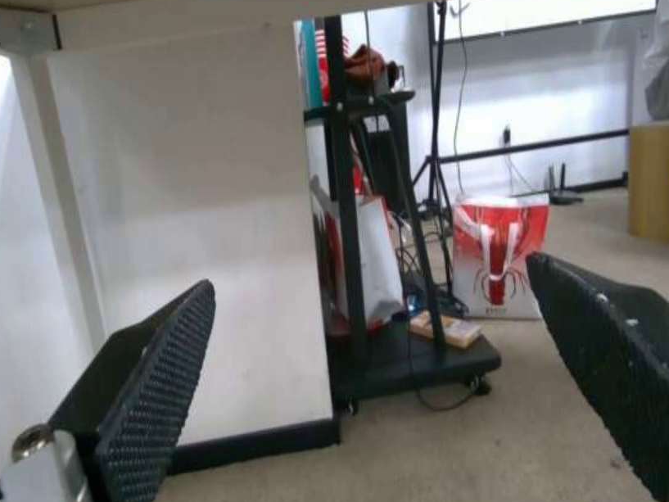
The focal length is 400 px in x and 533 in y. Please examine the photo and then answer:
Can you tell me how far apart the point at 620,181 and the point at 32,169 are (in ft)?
11.752

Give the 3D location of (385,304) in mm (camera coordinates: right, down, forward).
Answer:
(144, 111, 1100)

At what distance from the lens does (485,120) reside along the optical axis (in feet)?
9.562

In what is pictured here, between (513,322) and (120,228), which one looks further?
(513,322)

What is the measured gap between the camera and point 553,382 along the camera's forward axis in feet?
3.241

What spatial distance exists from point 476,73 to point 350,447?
2558mm

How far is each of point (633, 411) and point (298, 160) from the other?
744 mm

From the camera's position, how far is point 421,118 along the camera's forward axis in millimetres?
2805

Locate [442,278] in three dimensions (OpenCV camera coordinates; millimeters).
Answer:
(454, 88, 1653)

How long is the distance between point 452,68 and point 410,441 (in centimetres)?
245.3

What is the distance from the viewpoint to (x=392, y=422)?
0.934 metres

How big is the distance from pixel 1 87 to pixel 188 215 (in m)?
0.381

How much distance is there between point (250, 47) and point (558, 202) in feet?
8.820

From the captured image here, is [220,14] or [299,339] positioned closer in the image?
[220,14]

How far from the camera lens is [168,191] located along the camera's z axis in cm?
78.5

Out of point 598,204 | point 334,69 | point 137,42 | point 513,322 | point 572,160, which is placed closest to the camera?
point 137,42

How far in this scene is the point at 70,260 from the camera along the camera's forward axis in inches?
28.29

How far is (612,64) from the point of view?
2.887 meters

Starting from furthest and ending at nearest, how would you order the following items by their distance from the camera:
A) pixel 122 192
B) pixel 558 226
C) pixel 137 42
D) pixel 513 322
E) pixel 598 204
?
pixel 598 204, pixel 558 226, pixel 513 322, pixel 122 192, pixel 137 42

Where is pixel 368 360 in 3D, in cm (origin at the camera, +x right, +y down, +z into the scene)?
(8.8, 20.8, 100.7)

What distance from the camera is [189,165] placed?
0.780m

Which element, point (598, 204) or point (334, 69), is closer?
point (334, 69)

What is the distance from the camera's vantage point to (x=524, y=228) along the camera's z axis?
1.248 m
